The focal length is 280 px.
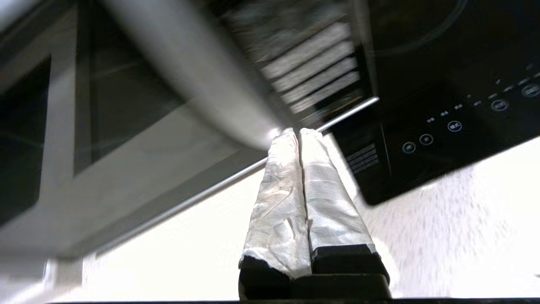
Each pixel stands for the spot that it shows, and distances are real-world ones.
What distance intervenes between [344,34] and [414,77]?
171 mm

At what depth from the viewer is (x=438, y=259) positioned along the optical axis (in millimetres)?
265

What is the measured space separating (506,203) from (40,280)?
0.589m

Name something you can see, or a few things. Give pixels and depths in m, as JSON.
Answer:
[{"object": "curved silver handle", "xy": [189, 64], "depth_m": 0.192}]

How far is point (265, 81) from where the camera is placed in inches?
9.27

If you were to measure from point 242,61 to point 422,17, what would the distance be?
308mm

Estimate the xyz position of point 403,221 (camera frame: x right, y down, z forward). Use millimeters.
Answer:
(140, 69, 290)

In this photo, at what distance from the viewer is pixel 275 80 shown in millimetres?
237

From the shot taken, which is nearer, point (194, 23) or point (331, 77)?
point (194, 23)

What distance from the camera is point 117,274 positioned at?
0.423 meters

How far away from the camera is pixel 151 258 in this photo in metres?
0.409

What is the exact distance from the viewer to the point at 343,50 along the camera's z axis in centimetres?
23.7

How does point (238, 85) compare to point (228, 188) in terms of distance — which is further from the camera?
point (228, 188)

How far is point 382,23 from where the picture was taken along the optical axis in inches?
15.60

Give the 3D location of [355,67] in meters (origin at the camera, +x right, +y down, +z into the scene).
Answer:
(0.079, -0.085, 0.260)

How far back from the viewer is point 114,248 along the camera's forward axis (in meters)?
0.443

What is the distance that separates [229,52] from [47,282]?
44.5cm
